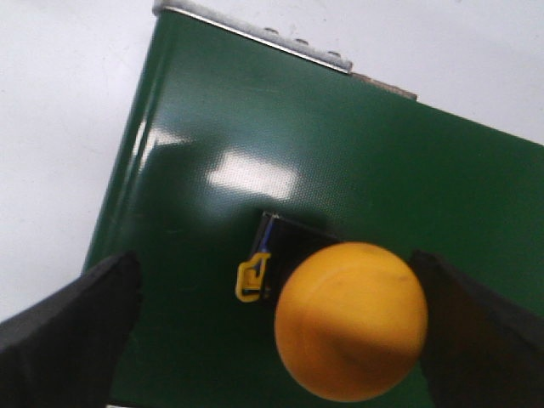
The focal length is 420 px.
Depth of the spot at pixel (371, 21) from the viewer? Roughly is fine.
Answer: 10 in
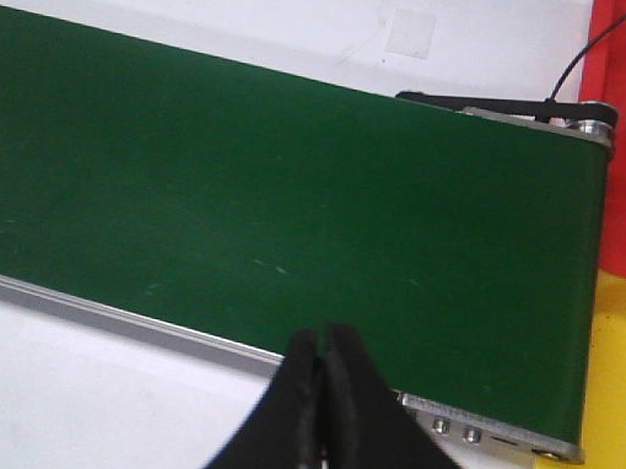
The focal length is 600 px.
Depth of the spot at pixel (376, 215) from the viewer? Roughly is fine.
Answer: 12 in
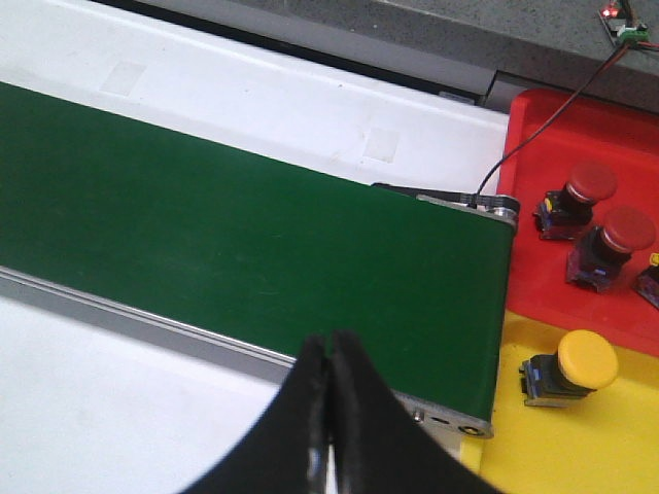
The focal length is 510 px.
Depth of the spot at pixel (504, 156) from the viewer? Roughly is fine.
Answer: 18 in
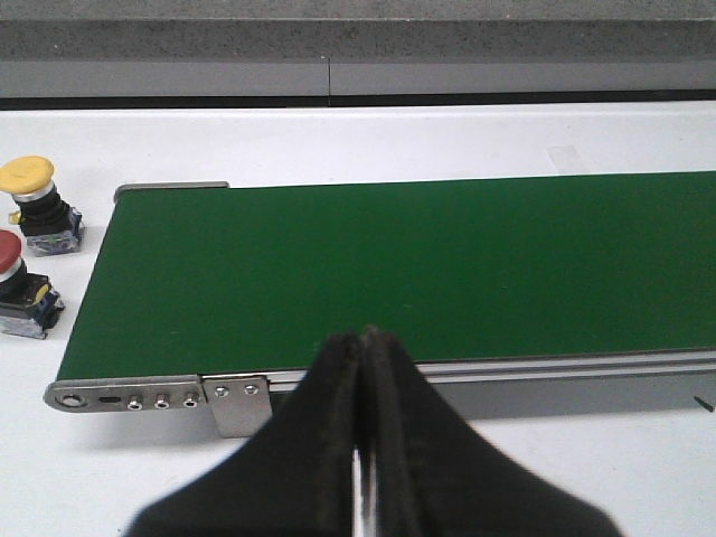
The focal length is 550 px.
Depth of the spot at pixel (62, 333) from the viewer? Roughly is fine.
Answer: 15 in
